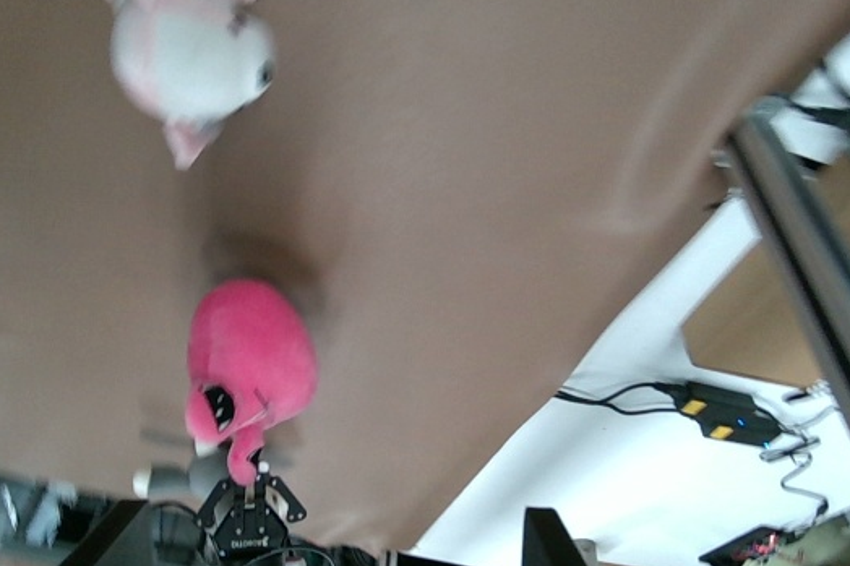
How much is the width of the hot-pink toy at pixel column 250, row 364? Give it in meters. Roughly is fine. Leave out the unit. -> 0.15
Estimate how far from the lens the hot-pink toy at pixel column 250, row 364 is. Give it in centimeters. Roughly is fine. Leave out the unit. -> 67
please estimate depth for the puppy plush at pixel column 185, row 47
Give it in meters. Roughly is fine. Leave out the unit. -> 0.45
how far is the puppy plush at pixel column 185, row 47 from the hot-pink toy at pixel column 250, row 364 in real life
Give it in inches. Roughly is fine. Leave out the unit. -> 13
